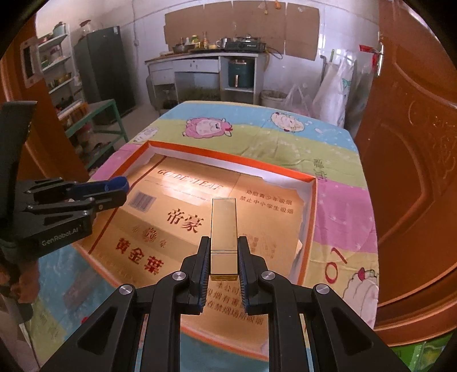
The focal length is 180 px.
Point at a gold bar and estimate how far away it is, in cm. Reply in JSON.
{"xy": [223, 229], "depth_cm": 12.0}
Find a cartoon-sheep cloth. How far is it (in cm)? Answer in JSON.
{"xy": [337, 206], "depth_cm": 23.3}
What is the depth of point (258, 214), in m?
0.223
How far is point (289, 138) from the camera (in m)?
0.350
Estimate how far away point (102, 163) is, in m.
1.390
